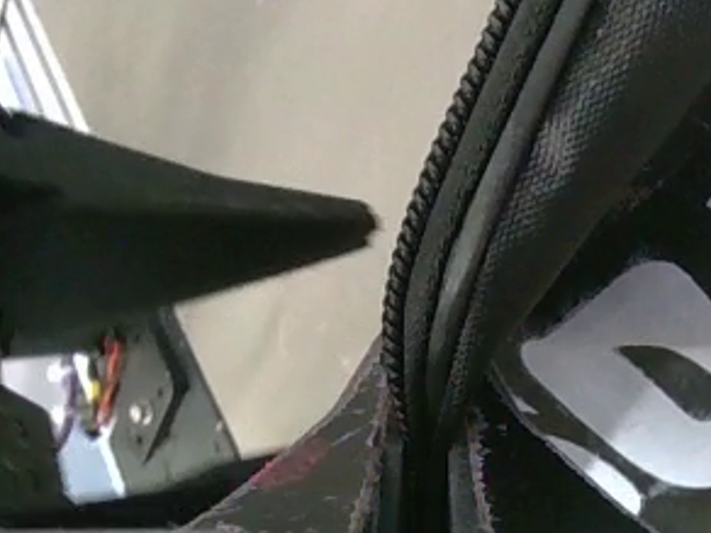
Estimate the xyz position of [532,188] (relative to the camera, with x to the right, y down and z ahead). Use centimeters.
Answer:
(1.9, -0.8, 10.0)

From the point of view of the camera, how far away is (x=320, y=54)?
1.342 feet

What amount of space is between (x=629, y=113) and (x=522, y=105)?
11mm

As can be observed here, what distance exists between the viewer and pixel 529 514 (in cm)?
8.2

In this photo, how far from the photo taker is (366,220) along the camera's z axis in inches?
8.24

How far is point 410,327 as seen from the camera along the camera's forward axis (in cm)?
10.6

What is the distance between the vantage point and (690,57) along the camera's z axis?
0.095 meters

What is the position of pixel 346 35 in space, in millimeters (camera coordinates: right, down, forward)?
(-3, -96, 393)

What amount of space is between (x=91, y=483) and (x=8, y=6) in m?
0.378

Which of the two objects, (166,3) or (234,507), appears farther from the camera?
(166,3)

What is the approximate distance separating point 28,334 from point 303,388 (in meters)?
0.223

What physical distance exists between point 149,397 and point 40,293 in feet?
1.156

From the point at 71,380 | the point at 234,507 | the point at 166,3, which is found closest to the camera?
the point at 234,507

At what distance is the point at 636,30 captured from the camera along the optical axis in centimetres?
9.3

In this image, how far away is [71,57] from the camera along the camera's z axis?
0.655 m

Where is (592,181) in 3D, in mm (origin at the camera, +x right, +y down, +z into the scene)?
(25, -9, 100)

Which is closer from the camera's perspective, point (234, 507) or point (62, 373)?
point (234, 507)

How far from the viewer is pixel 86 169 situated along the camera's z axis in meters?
0.174

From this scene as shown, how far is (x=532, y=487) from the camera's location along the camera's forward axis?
0.088 meters

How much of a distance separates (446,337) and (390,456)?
0.015 m

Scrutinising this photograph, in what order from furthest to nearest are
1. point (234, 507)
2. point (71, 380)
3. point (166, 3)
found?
1. point (71, 380)
2. point (166, 3)
3. point (234, 507)

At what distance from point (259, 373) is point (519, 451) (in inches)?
14.54
